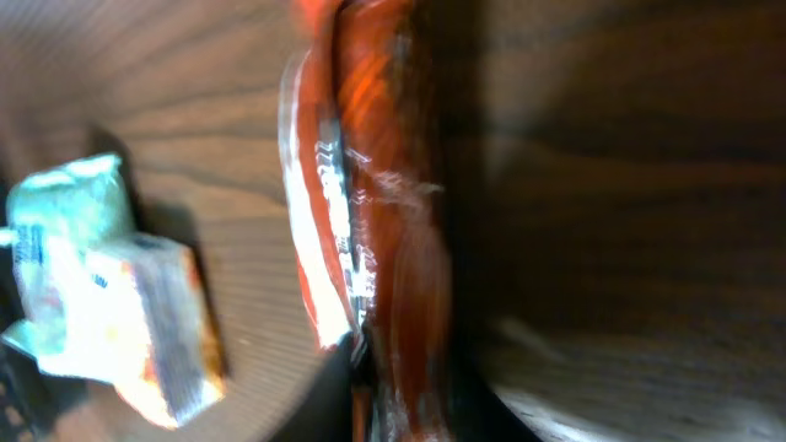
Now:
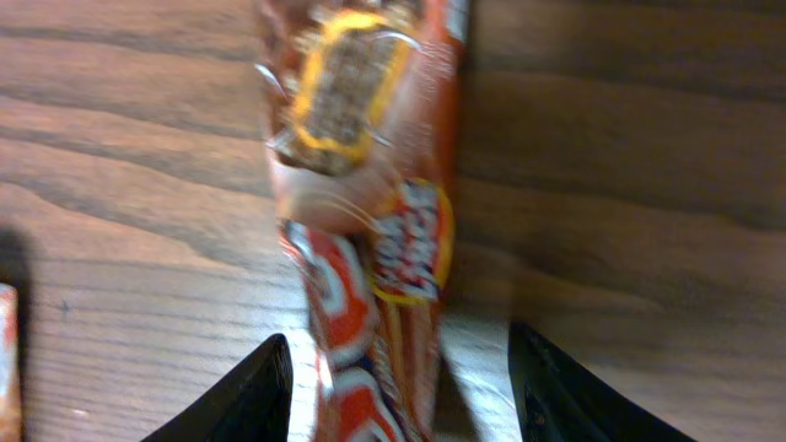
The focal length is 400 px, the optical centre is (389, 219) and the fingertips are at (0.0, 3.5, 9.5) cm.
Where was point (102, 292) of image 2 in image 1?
[234, 246]
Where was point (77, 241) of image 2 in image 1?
[212, 207]
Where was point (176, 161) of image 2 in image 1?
[245, 126]
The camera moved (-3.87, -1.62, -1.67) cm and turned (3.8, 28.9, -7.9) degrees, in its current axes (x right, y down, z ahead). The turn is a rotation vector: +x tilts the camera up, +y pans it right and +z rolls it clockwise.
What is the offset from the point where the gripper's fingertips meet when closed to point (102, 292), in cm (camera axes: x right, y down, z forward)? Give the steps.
Same point in image 1: (234, 246)
Lens distortion: small
Corrected for the turn = (234, 246) rotated by (-3.8, -28.9, 7.9) degrees = (-97, 242)
Parallax in x = -97 − 102 = -199 px
Pixels from centre = -97 − 389 = -486 px
Depth = (focal length × move right − pixels from centre × move ahead) ÷ parallax = (400 × (-3.87) − (-486) × (-1.67)) ÷ (-199) = (-1548 − 811.62) ÷ (-199) = -2359.62 ÷ (-199) = 11.9 cm
Right of the camera = (x − centre x) × depth ÷ focal length = (102 − 389) × 11.9 ÷ 400 = -8.5 cm
Down from the camera = (y − centre y) × depth ÷ focal length = (292 − 219) × 11.9 ÷ 400 = 2.2 cm
From the fingertips = (right, down, depth) − fingertips = (-8.5, 2.2, 11.9) − (0.0, 3.5, 9.5) = (-8.5, -1.3, 2.4) cm
Is that point where the fingertips would close? no
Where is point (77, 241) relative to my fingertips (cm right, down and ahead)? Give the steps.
Same point in image 1: (212, 207)
Lens distortion: small
Corrected for the turn = (212, 207) rotated by (-3.8, -28.9, 7.9) degrees = (-131, 179)
Parallax in x = -131 − 77 = -208 px
Pixels from centre = -131 − 389 = -520 px
Depth = (focal length × move right − pixels from centre × move ahead) ÷ parallax = (400 × (-3.87) − (-520) × (-1.67)) ÷ (-208) = (-1548 − 868.4) ÷ (-208) = -2416.4 ÷ (-208) = 11.6 cm
Right of the camera ≈ -9.2 cm
Down from the camera ≈ 0.6 cm
From the fingertips = (right, down, depth) − fingertips = (-9.2, 0.6, 11.6) − (0.0, 3.5, 9.5) = (-9.2, -2.9, 2.1) cm
Is that point where the fingertips would close? no
